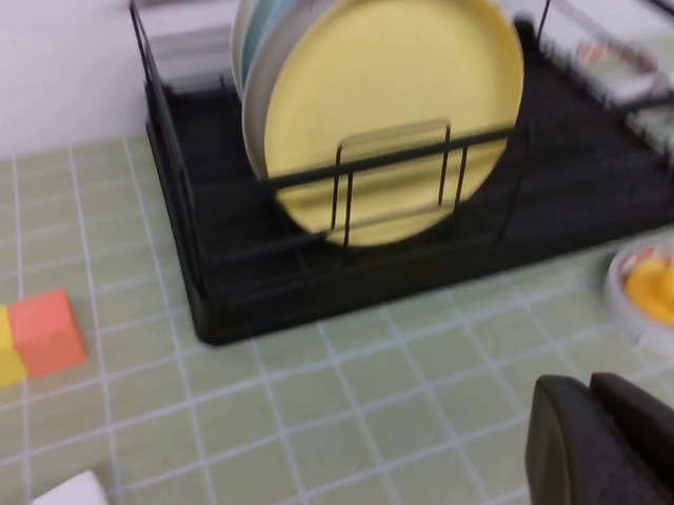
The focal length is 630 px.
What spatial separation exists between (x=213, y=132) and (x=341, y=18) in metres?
0.259

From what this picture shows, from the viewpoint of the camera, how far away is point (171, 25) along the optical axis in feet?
2.112

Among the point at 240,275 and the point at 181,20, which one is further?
the point at 181,20

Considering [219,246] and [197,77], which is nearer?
[219,246]

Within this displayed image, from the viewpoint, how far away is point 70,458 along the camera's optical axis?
0.406 m

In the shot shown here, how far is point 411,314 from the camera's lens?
19.52 inches

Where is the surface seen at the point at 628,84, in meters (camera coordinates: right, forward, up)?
(0.341, 0.743, 0.205)

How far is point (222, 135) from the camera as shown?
647 mm

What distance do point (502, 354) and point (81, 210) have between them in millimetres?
397

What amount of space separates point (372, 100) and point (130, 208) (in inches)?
10.26

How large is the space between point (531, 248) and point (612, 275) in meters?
0.063

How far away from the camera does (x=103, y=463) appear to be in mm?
404

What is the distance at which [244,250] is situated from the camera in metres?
0.507

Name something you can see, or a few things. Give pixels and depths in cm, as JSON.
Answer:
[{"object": "rack", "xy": [590, 200], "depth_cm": 55.6}, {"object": "plate", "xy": [393, 99], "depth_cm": 48.1}]

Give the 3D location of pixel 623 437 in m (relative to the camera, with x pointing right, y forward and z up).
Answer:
(0.040, 0.090, -0.025)

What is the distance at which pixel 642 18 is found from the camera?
0.783 meters

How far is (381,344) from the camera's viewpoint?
47.4 centimetres

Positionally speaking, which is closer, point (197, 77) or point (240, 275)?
point (240, 275)
